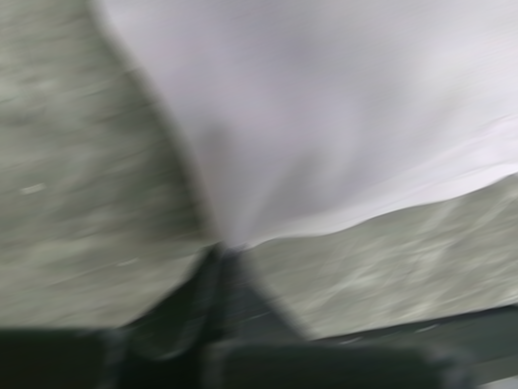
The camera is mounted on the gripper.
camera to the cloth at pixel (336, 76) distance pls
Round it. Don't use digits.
twelve centimetres
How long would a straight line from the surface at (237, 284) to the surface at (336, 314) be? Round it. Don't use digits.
thirteen centimetres
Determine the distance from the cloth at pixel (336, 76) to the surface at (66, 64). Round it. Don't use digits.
seven centimetres
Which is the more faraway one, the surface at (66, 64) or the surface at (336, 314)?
the surface at (336, 314)
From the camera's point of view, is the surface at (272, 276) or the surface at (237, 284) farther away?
the surface at (272, 276)
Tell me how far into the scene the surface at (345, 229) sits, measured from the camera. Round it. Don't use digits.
eighteen centimetres
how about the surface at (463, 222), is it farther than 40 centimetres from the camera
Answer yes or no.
no
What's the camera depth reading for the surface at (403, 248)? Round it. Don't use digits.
twenty centimetres
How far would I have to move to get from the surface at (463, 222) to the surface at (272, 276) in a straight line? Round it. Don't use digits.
nine centimetres
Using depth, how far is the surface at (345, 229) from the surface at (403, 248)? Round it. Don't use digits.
four centimetres
